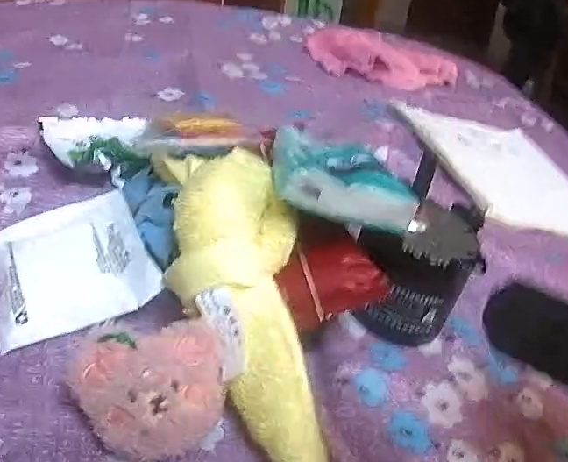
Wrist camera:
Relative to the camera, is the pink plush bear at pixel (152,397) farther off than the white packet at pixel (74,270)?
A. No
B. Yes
A
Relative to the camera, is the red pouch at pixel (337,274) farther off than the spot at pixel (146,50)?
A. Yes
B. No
B
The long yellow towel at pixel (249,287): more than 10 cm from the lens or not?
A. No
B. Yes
B
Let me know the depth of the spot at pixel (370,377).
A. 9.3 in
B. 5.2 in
A
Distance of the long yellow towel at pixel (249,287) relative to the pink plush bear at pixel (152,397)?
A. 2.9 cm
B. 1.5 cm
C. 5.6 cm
C
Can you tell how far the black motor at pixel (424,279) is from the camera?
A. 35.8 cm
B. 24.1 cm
B
